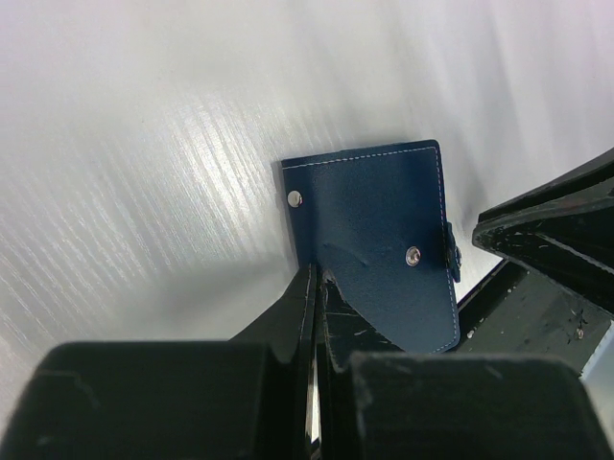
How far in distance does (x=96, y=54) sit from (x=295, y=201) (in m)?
0.083

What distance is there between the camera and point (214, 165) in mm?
139

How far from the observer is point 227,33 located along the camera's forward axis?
0.138m

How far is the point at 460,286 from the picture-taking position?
22.1 cm

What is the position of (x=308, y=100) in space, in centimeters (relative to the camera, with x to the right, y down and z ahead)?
(-0.1, -5.5, 15.9)

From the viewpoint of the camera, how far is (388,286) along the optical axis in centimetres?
16.9

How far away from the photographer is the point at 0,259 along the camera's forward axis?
108 millimetres

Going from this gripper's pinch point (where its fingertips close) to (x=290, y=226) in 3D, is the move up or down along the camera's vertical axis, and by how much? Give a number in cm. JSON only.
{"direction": "up", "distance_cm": 2.1}

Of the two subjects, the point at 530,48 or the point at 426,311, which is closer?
the point at 426,311

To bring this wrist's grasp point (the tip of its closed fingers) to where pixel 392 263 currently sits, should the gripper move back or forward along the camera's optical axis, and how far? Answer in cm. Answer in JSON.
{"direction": "forward", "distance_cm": 2.0}

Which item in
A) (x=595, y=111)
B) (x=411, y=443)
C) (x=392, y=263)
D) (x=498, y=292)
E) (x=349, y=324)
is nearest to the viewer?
(x=411, y=443)

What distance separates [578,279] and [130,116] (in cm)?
20.5

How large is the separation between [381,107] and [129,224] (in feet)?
0.405

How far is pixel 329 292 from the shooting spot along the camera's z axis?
11.3 cm

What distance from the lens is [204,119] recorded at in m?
0.136

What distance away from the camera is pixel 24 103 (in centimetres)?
10.8

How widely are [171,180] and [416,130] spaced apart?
12.6 cm

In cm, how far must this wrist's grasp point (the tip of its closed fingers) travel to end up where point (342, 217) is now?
2.8

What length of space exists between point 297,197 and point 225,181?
2.9cm

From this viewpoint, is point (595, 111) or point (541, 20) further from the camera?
point (595, 111)

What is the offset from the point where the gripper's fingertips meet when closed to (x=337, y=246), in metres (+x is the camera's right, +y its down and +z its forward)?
(0.010, -0.012, 0.007)

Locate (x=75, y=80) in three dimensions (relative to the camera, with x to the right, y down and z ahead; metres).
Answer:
(-0.073, -0.046, 0.115)

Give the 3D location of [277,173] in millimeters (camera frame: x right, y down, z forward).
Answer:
(-14, -23, 153)

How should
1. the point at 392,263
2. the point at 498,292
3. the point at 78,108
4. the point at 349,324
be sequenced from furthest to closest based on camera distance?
the point at 498,292
the point at 392,263
the point at 78,108
the point at 349,324

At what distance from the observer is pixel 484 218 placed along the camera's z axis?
0.214 metres

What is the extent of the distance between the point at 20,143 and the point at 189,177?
4.9cm

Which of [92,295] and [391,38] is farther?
[391,38]
